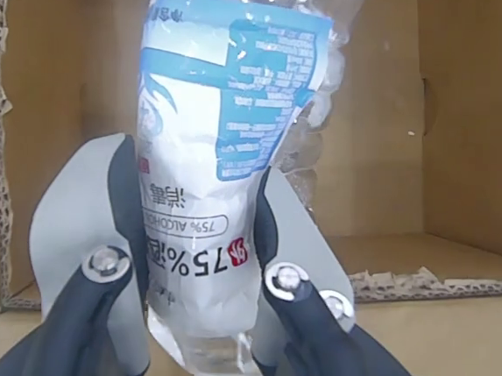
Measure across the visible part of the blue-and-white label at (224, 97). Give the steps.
Physical span ~ 3.2 cm
Edges: (214, 153), (244, 1)
Span in pixels = sqrt((244 - 214)**2 + (153 - 1)**2) = 155 px
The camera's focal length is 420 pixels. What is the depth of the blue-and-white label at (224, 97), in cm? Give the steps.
Depth = focal length * physical span / span in pixels = 420 * 3.2 / 155 = 8.7 cm
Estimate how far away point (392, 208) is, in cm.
36.2
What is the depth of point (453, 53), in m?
0.313
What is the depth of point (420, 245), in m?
0.308
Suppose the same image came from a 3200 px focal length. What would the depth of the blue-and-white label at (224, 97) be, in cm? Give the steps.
Depth = focal length * physical span / span in pixels = 3200 * 3.2 / 155 = 66.1 cm
